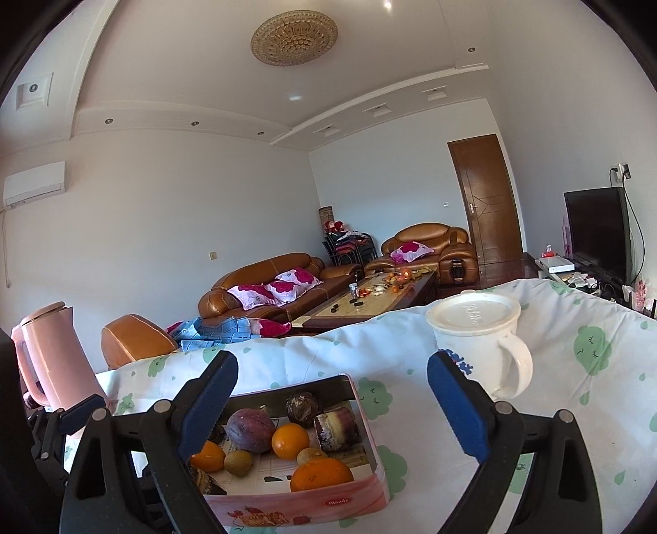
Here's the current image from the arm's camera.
> Given the pink tin at <304, 497> and the lidded mug at <481, 341>, return the one farther from the camera. Use a full sentence.
From the camera's viewpoint, the farther of the pink tin at <304, 497> and the lidded mug at <481, 341> is the lidded mug.
> depth from camera for the spot at <238, 130>
Report lengths in centimetres. Use a full sentence.
The spot at <238, 130> lies at roughly 303.3 centimeters from the camera.
> Give me the depth of the spot at <389, 323>. Report lengths in centimetres. Use a full sentence.
The spot at <389, 323> lies at roughly 34.1 centimeters from the camera.
> What's the z-distance of the spot at <514, 438> from the camera, in centimetres? Use a full sentence.
From the viewpoint of this photo, the spot at <514, 438> is 4.9 centimeters away.
